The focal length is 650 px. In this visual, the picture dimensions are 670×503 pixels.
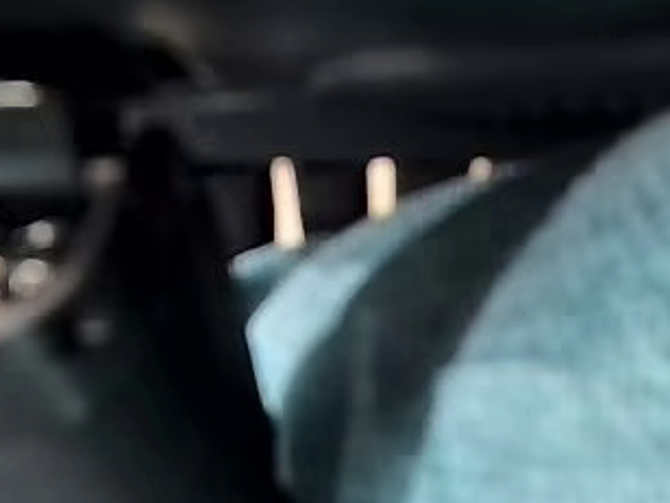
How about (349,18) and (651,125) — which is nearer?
(349,18)

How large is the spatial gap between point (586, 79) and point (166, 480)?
0.197 feet

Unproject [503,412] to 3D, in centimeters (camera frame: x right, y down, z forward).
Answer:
(2.1, 2.1, 8.0)

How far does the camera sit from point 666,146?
0.072 m

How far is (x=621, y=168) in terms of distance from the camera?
0.251 feet

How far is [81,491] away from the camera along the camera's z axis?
0.230 ft

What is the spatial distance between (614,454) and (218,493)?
4.7 centimetres

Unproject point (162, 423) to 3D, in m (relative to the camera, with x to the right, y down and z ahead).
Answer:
(-0.018, 0.018, 0.070)

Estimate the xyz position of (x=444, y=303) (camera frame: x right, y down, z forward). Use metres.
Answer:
(0.016, 0.008, 0.092)

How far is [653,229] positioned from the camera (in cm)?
7.2

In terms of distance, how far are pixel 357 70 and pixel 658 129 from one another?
37 millimetres

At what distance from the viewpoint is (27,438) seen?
2.61 inches

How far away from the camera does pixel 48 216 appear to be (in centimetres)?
6.9

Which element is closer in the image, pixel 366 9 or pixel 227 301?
pixel 366 9

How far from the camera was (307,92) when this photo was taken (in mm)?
66

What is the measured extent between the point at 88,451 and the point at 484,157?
0.057 metres

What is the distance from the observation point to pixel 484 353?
0.277 ft

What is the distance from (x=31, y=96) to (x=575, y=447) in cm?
6.5

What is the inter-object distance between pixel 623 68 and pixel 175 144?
0.146 feet

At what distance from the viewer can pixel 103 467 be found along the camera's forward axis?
0.069 meters
